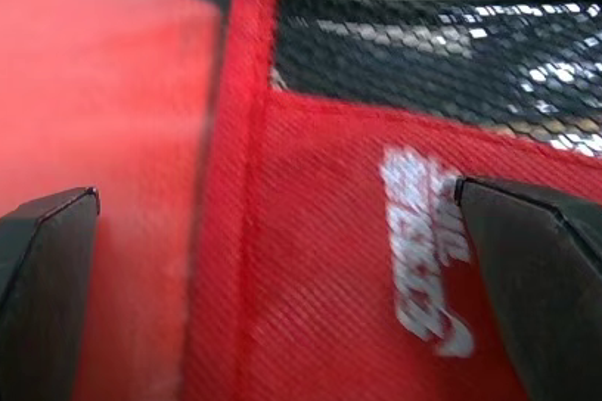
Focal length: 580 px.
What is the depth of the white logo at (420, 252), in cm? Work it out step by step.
Physical span ≈ 1.4 cm
Opposite edges: (391, 256), (466, 248)
Span in pixels = sqrt((466 - 391)^2 + (256 - 248)^2) = 75 px
Depth = focal length * physical span / span in pixels = 580 * 1.4 / 75 = 10.8 cm
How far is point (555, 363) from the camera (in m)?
0.07
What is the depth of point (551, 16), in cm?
13.1
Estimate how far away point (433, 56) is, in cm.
12.8
